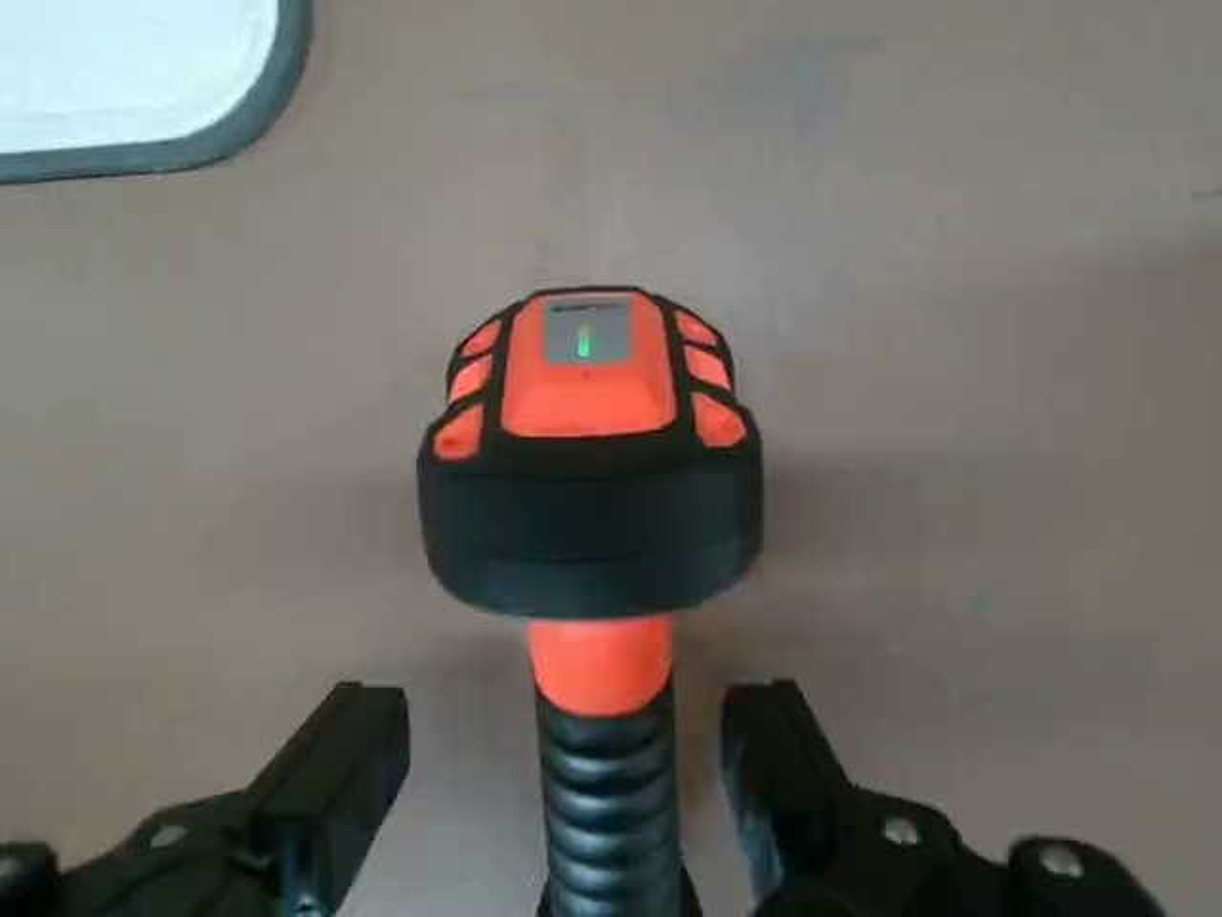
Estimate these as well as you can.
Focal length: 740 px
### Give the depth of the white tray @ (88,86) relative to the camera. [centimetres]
Looking through the camera, the white tray @ (88,86) is about 21.2cm away.

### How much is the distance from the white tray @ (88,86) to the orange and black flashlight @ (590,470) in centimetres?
As the crow flies, the white tray @ (88,86) to the orange and black flashlight @ (590,470) is 20.6cm.

